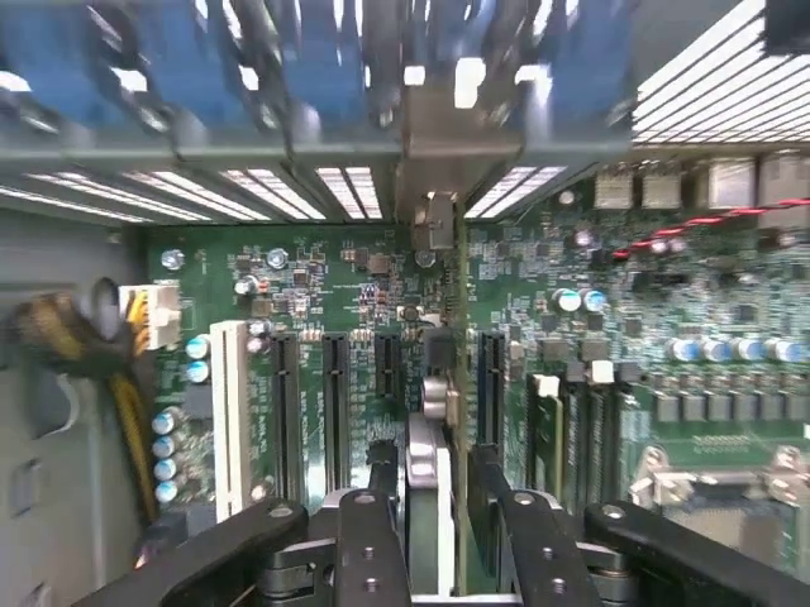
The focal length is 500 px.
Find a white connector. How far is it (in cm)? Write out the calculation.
Position in the image: (161, 296)
Endpoints: (149, 285), (149, 349)
Size in pixels = 349 − 285 = 64 px
Physical size ≈ 2.3 cm
Distance = focal length × physical size / size in pixels = 500 × 2.3 / 64 = 18.0 cm
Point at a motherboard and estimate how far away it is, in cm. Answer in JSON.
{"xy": [623, 347], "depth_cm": 20.1}
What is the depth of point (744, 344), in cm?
19.4
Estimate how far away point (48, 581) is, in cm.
15.2
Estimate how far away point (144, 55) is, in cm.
7.5
